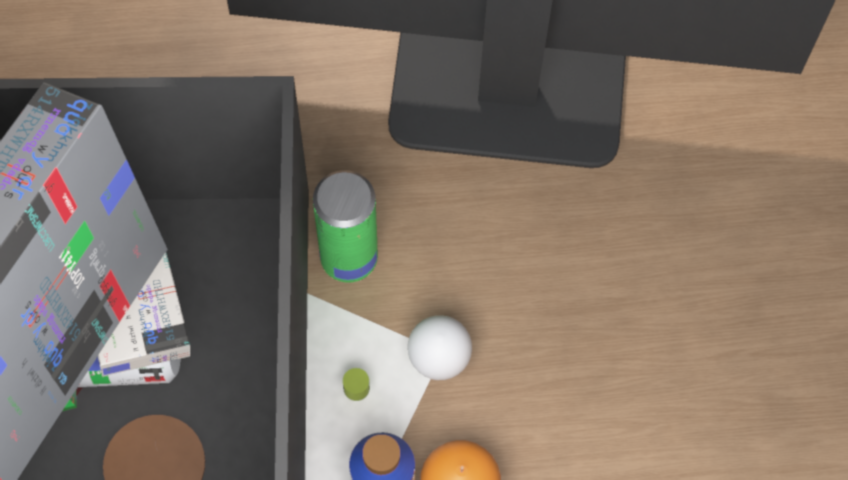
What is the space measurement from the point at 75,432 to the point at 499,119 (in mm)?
485

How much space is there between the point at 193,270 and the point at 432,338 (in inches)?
9.39

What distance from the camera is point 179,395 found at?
140.5 cm

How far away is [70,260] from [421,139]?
1.395ft

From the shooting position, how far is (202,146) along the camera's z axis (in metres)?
1.379

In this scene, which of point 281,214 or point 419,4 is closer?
point 281,214

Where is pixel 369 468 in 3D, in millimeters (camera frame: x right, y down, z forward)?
(-44, 183, 1276)

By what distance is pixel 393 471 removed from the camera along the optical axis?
1.285 m

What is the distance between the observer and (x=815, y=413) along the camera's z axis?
4.620 feet

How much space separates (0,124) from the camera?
52.57 inches

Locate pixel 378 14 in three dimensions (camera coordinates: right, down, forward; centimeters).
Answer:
(-4.1, -20.4, 144.3)

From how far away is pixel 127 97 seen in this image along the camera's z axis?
129.6 centimetres

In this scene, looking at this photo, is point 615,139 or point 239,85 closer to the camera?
point 239,85

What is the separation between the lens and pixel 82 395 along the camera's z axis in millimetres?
1404

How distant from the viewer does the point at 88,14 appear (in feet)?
5.118

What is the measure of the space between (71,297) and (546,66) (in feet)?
1.796

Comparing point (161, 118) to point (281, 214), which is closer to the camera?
point (281, 214)
